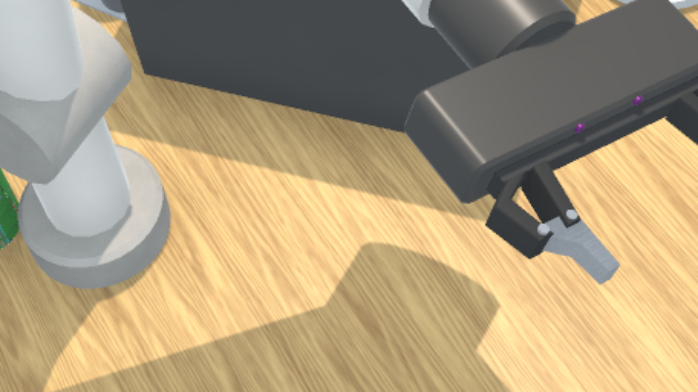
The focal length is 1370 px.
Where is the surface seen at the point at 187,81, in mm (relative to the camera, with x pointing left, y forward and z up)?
(114, 963, 81)

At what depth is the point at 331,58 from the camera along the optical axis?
0.883 metres

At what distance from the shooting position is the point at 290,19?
863 millimetres

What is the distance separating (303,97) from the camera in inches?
36.64

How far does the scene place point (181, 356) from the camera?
850mm

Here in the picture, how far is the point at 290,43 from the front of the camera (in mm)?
884

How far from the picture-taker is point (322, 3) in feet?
2.752

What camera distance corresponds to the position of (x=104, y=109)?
2.577 ft

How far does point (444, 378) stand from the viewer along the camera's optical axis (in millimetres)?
828

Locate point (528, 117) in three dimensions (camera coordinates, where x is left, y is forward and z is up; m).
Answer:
(-0.074, 0.565, 0.032)

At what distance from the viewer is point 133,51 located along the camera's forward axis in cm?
99.0
